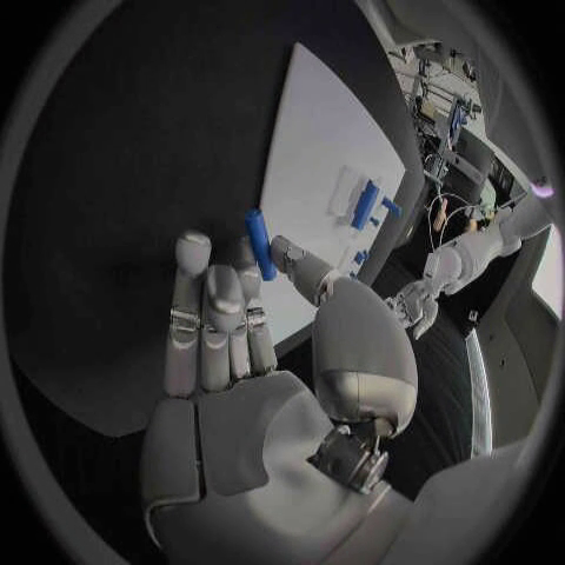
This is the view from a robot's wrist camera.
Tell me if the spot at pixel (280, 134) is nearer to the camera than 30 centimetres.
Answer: Yes.
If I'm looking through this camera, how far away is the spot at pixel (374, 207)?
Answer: Around 27.8 centimetres.
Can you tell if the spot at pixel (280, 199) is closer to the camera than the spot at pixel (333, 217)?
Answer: Yes.
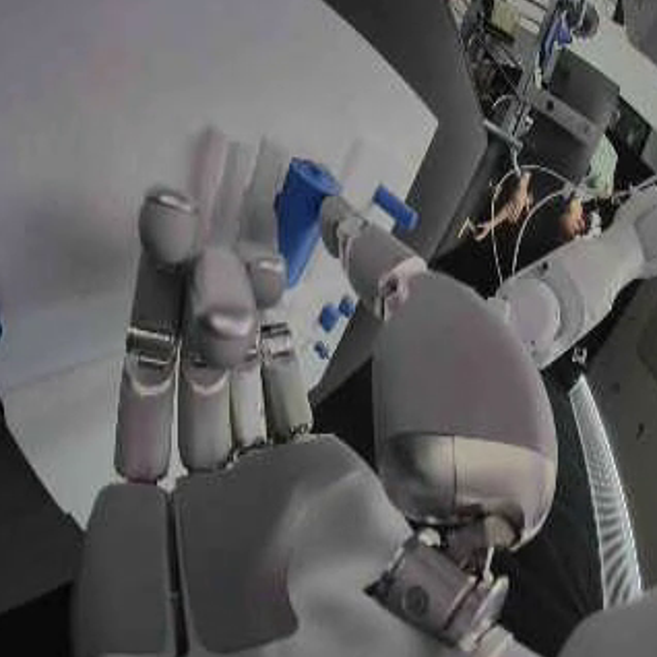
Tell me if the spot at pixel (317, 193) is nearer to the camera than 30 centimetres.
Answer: Yes.
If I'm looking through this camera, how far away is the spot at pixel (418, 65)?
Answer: Around 19.1 centimetres.
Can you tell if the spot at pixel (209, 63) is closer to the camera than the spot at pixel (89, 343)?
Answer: Yes.
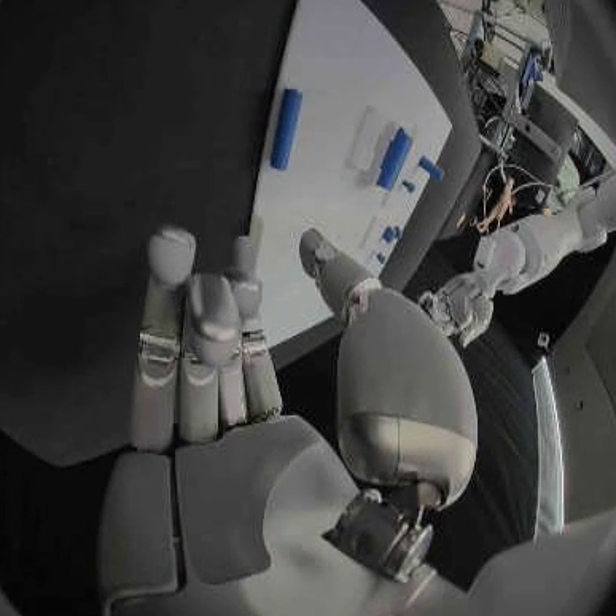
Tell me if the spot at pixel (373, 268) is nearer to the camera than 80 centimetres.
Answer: Yes.
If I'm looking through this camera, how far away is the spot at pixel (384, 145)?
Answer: Around 23.2 centimetres.
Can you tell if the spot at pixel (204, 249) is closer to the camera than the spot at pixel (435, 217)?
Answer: Yes.
